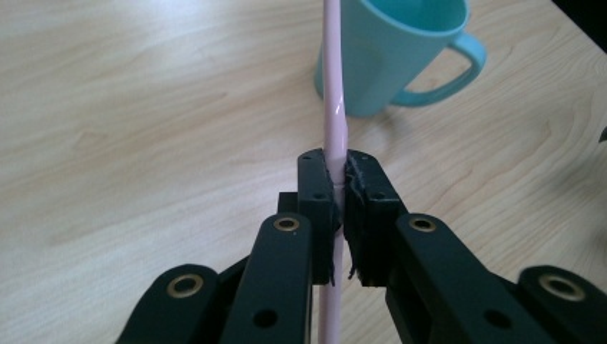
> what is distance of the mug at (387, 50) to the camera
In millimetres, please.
201
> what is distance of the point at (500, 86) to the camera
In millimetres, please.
344
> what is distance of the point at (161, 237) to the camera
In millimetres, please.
195
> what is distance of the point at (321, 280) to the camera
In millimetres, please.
82
